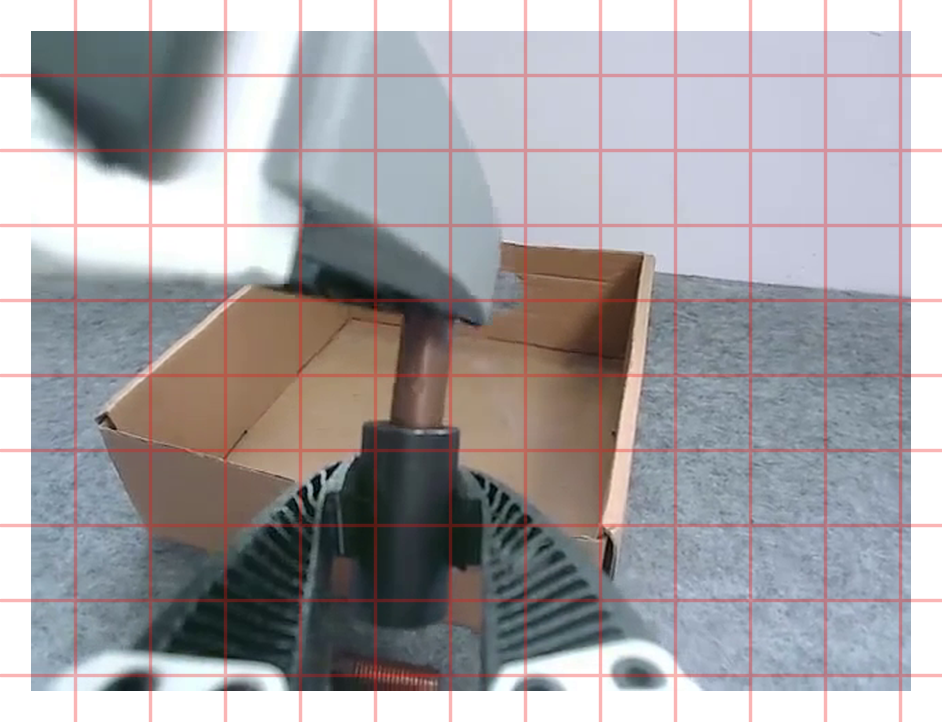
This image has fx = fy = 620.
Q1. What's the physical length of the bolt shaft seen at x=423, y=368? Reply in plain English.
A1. Lengthwise, the bolt shaft seen at x=423, y=368 comes in at around 0.9 inches.

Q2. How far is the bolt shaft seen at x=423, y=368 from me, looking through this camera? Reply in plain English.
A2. Looking through the camera, the bolt shaft seen at x=423, y=368 is about 4.6 inches away.

